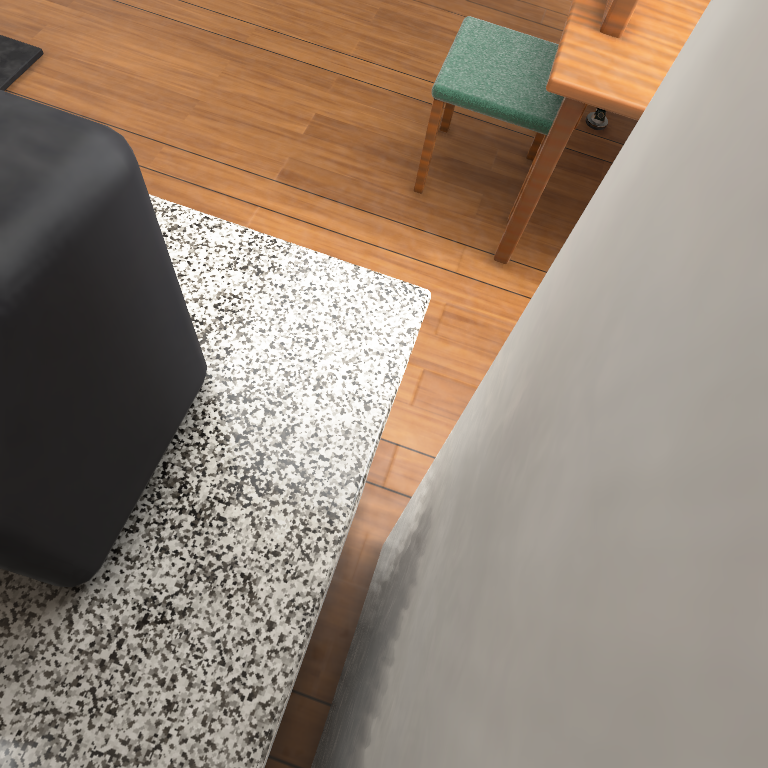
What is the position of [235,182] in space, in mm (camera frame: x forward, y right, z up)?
(2075, -552, 748)

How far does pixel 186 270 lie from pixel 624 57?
1304mm

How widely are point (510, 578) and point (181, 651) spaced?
1.482ft

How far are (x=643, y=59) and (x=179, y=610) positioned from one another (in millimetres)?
1643

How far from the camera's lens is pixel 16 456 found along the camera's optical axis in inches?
15.33

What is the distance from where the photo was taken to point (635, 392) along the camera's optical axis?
0.667 ft

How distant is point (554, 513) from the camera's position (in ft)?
0.802

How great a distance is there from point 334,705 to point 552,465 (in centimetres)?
116.9

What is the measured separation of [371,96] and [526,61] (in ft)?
2.464

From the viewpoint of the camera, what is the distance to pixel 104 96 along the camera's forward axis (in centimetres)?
219.5

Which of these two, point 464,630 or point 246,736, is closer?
point 464,630

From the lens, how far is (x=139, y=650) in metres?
0.580

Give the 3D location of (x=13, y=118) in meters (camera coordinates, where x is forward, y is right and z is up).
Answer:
(0.383, -0.254, 0.182)

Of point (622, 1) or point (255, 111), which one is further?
point (255, 111)

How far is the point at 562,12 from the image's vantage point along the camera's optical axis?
112.21 inches

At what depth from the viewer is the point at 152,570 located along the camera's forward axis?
0.615m

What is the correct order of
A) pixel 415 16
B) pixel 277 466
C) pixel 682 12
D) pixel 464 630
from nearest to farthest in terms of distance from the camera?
pixel 464 630
pixel 277 466
pixel 682 12
pixel 415 16

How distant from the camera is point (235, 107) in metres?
2.254

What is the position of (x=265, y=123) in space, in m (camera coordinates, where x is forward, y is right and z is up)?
(2.233, -0.474, 1.042)

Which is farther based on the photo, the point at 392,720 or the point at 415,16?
the point at 415,16

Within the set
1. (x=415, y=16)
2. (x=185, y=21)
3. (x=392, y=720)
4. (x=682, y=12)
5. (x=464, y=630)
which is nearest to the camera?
(x=464, y=630)

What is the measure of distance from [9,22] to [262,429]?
265.1 centimetres

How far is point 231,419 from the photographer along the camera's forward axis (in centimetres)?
70.5
